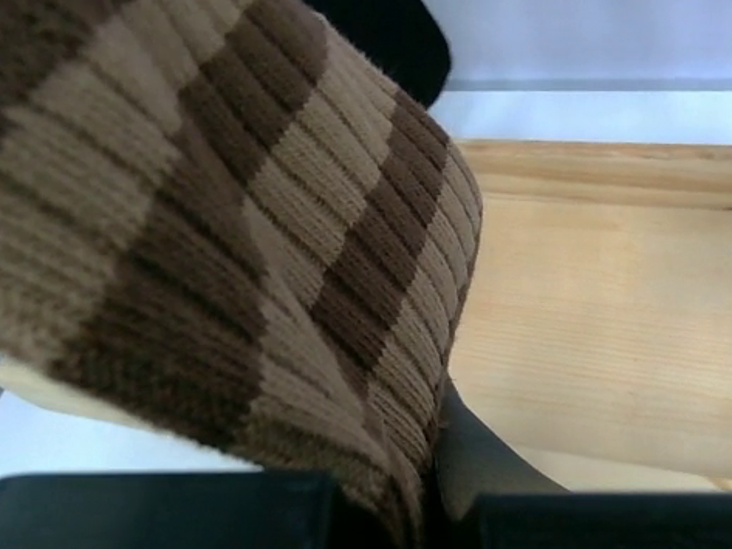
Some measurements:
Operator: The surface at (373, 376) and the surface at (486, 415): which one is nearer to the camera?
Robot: The surface at (373, 376) is closest.
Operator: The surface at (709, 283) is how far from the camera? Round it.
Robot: 37 centimetres from the camera.
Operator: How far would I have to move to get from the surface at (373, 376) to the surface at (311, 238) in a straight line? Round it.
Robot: Around 2 centimetres.
